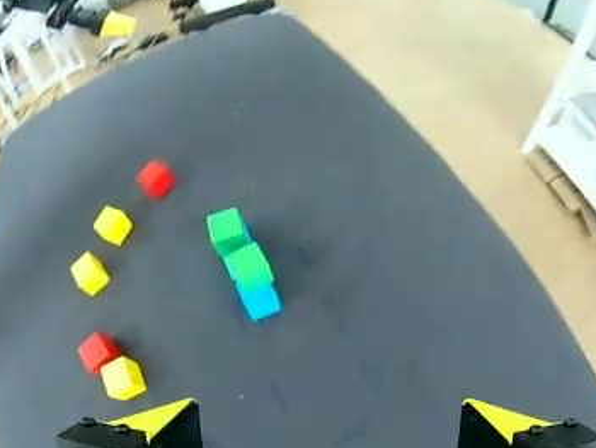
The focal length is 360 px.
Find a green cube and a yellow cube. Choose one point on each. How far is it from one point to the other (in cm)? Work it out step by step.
Green cube: at (251, 269), depth ≈ 29.7 cm
Yellow cube: at (121, 375), depth ≈ 27.7 cm
Offset across the image ≈ 15.8 cm
Depth offset = 29.7 − 27.7 = 2.0 cm
Straight-line distance = √(offset across the image² + depth offset²) = √(15.8² + 2.0²) = 15.9 cm
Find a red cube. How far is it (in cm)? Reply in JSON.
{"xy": [155, 179], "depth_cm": 37.6}
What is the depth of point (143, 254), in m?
0.365
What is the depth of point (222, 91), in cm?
48.8
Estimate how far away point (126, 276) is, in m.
0.353
